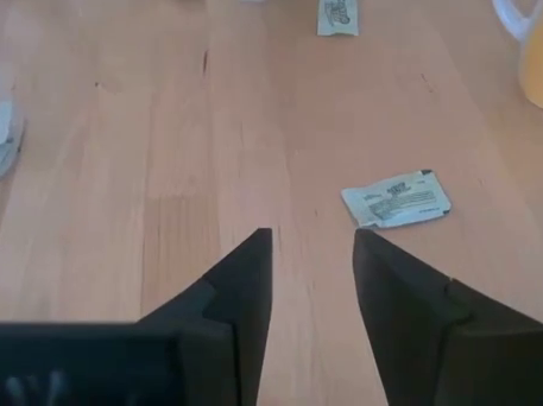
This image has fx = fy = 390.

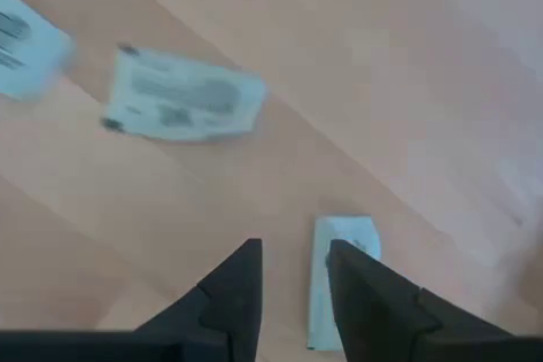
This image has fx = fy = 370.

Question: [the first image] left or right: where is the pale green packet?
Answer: right

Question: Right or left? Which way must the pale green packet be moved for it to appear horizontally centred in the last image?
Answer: right

